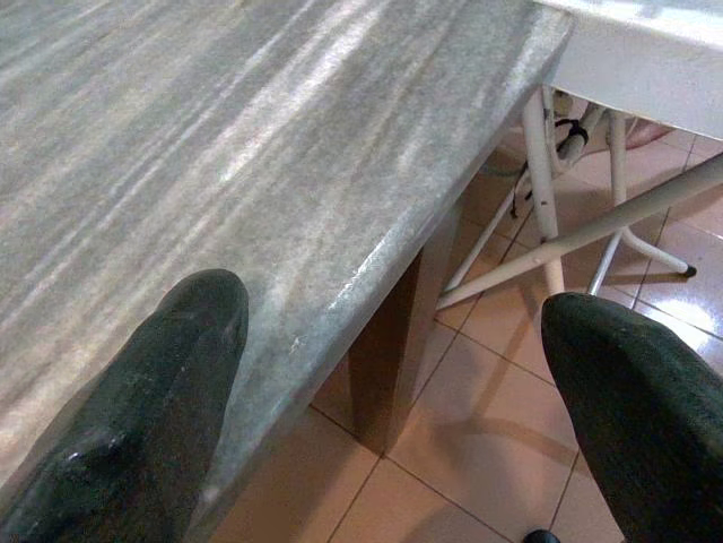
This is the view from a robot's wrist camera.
The distance between the camera and pixel (532, 480) comes out to 29.9 in.
In the real scene, the tiled floor seen at (497, 375) and pixel (476, 152) are separated by 30.7 in, point to point.
The Euclidean distance from pixel (532, 480) to pixel (572, 321) measures 31.2 in.
From the viewpoint of this photo, the tiled floor seen at (497, 375) is 33.5 in away.
The range from the camera to pixel (572, 321) is 3.4 in.
Pixel (313, 278) lies at a distance from pixel (597, 406) of about 2.6 in.
Relative to the camera, pixel (207, 440) sits at a depth of 3.1 in.
Of pixel (476, 152) and pixel (313, 278), the one nearer the lens is pixel (313, 278).
